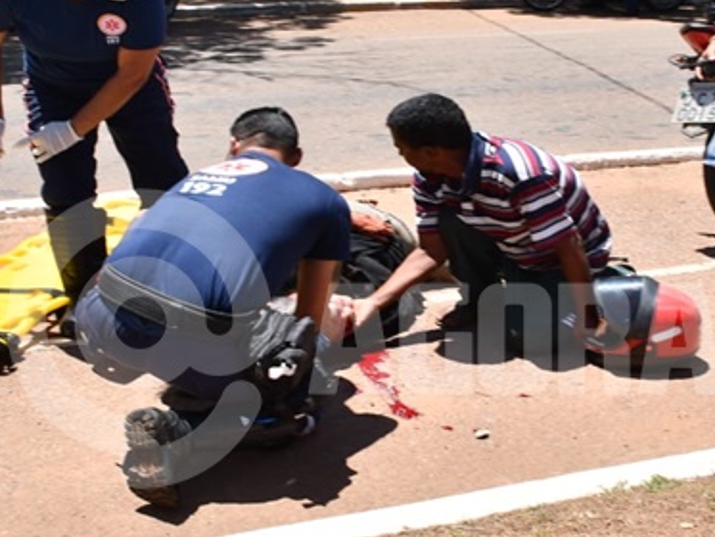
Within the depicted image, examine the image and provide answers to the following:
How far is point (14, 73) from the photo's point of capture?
1133 cm

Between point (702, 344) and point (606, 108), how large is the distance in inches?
178

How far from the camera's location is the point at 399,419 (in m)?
4.72

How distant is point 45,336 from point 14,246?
1.19 meters

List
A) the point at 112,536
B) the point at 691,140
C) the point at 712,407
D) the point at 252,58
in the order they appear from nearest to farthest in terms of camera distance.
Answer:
the point at 112,536
the point at 712,407
the point at 691,140
the point at 252,58

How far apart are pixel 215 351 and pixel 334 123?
5.19 meters

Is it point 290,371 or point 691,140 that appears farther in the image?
point 691,140

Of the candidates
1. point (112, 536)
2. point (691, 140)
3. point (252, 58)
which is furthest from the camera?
point (252, 58)

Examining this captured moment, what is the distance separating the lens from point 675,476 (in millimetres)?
4059

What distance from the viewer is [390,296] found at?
16.6 feet

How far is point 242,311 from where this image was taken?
416 cm

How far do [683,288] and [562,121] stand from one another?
333cm

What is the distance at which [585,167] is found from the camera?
7.70 meters

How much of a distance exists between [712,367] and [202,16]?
1077 centimetres

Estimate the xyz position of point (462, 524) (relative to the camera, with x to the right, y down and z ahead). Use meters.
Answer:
(0.31, 0.75, 3.84)

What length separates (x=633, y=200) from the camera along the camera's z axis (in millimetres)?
7176

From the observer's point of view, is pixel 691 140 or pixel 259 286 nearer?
pixel 259 286

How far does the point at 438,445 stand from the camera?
4510 millimetres

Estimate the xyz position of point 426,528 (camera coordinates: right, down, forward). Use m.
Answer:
(0.20, 0.76, 3.82)

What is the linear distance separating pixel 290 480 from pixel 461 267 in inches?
53.9

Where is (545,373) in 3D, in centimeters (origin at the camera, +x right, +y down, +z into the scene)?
(73, 41, 507)

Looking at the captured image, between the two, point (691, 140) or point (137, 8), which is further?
point (691, 140)

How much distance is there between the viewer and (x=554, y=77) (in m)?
10.7
